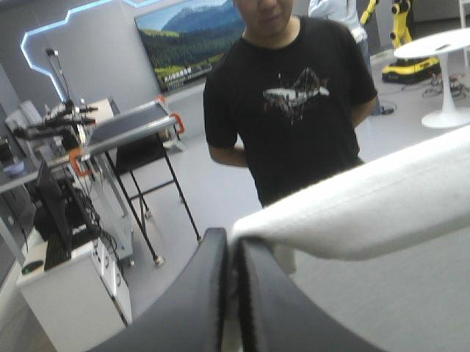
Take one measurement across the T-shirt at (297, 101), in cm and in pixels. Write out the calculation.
Actual size: about 48.6 cm
Opposite edges: (207, 142), (367, 70)
Size in pixels = sqrt((367 - 207)^2 + (142 - 70)^2) = 175 px
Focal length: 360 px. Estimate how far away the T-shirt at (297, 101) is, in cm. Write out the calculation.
Distance from the camera = focal length * actual size / size in pixels = 360 * 48.6 / 175 = 100.0 cm
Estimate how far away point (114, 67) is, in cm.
451.8
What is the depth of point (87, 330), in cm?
201.4
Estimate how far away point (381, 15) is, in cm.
512.1
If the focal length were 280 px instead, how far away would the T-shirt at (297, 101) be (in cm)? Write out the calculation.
Distance from the camera = focal length * actual size / size in pixels = 280 * 48.6 / 175 = 77.8 cm
